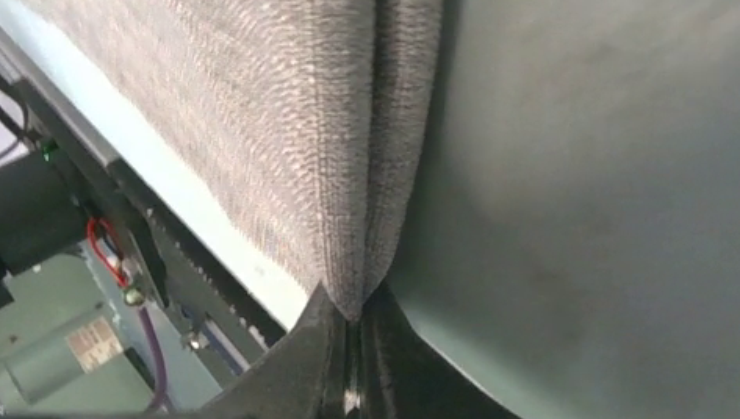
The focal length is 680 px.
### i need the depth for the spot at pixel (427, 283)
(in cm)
About 12.9cm

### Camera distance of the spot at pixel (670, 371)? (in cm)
About 8.7cm

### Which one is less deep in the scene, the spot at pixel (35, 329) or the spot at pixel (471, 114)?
The spot at pixel (471, 114)

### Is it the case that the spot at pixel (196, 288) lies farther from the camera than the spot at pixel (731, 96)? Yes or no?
Yes

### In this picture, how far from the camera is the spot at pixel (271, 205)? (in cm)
About 17.3cm

